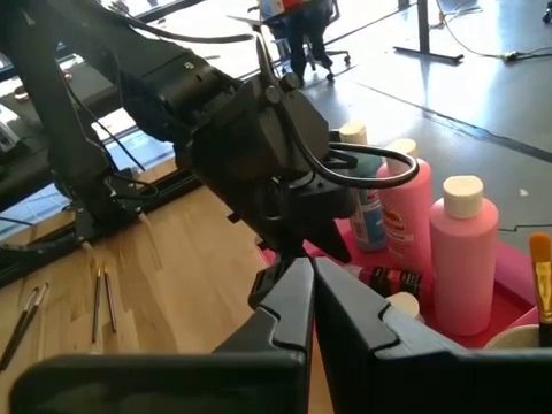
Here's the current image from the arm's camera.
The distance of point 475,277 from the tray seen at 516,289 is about 8.4 cm.
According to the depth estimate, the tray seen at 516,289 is 34.2 cm from the camera.
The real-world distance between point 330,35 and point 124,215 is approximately 343.3 cm.
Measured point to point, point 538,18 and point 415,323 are 385.9 cm apart.
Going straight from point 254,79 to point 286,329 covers 21.7 cm.
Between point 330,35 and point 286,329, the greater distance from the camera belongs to point 330,35.
